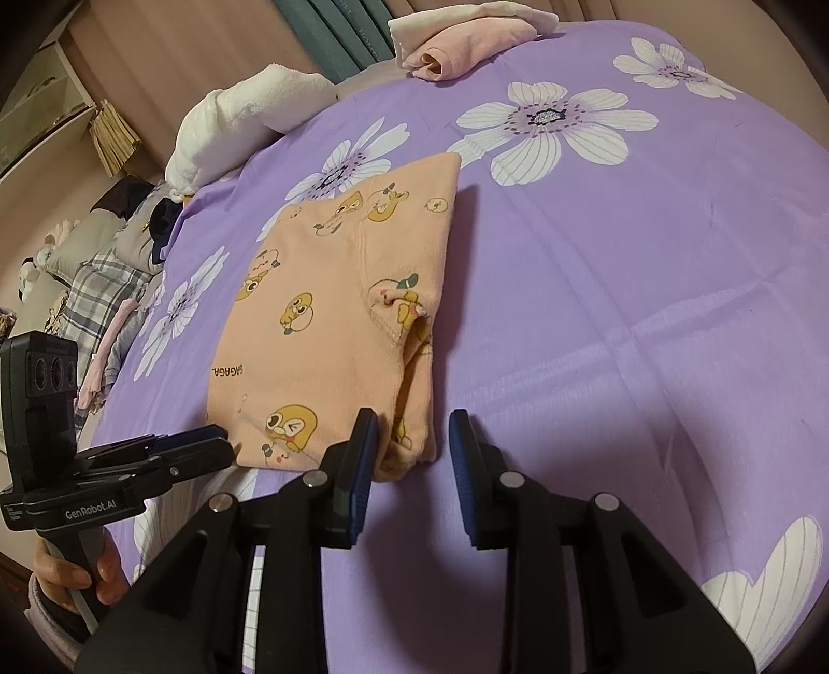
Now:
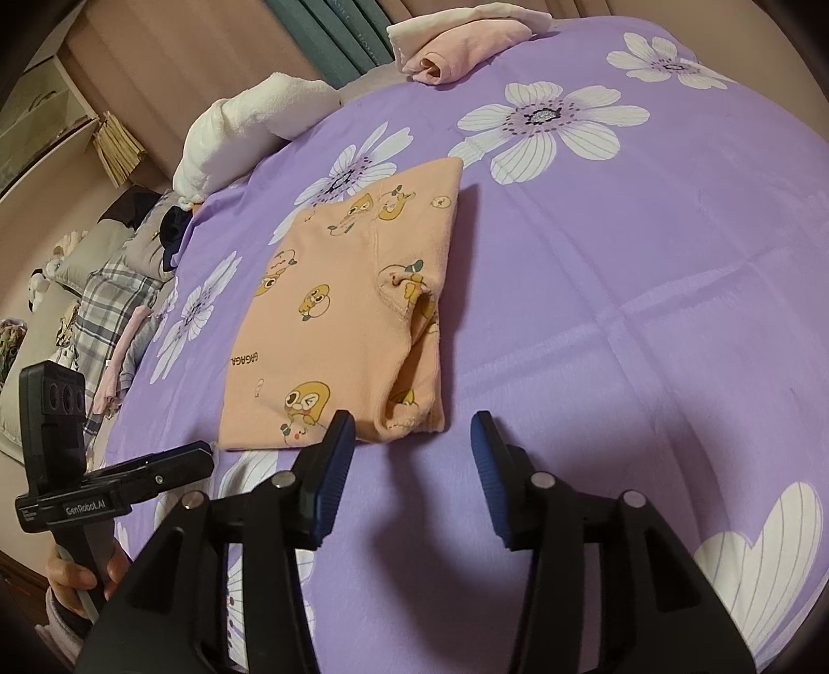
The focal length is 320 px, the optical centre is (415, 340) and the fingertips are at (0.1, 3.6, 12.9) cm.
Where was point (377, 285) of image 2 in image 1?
[367, 302]
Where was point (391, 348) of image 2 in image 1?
[382, 376]
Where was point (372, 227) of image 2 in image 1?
[360, 228]
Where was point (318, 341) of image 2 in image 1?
[303, 359]
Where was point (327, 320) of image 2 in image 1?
[311, 335]
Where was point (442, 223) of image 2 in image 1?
[438, 230]
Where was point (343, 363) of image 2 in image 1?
[330, 387]
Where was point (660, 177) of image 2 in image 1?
[670, 186]
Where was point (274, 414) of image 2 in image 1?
[257, 432]
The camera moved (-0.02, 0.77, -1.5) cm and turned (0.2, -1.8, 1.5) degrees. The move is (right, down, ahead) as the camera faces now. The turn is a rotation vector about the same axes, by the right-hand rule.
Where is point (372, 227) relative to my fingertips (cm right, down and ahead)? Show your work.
Same point in image 1: (360, 228)
Lens distortion: small
With the camera's turn undone = (360, 228) rotated by (-0.2, 1.8, -1.5) degrees = (367, 231)
Parallax in x = 367 - 372 = -5 px, too small to triangulate
Estimated depth: about 20.4 cm
Right of the camera: about -2.9 cm
Down from the camera: about -7.6 cm
Offset = (right, down, depth) - fingertips = (-2.9, -7.6, 20.4) - (0.1, 3.6, 12.9) = (-3.0, -11.2, 7.5) cm
Between the fingers? no
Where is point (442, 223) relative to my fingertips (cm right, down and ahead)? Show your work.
Same point in image 1: (438, 230)
Lens distortion: small
With the camera's turn undone = (438, 230) rotated by (-0.2, 1.8, -1.5) degrees = (445, 230)
Parallax in y = 230 - 223 = 7 px, too small to triangulate
Estimated depth: about 16.1 cm
Right of the camera: about 1.5 cm
Down from the camera: about -6.2 cm
Offset = (right, down, depth) - fingertips = (1.5, -6.2, 16.1) - (0.1, 3.6, 12.9) = (1.4, -9.8, 3.2) cm
Between the fingers? no
